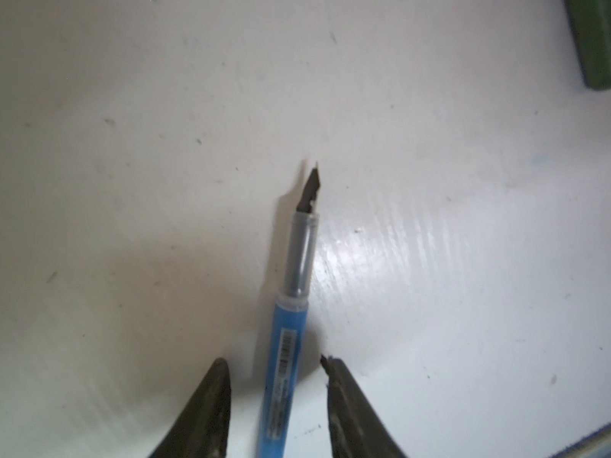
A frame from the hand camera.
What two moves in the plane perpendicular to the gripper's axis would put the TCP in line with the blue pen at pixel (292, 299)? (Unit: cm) Shift 0.5 centimetres to the right and 2.4 centimetres up.
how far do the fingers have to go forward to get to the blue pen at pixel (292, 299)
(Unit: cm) The blue pen at pixel (292, 299): 1.1 centimetres.
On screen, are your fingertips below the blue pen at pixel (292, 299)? Yes.
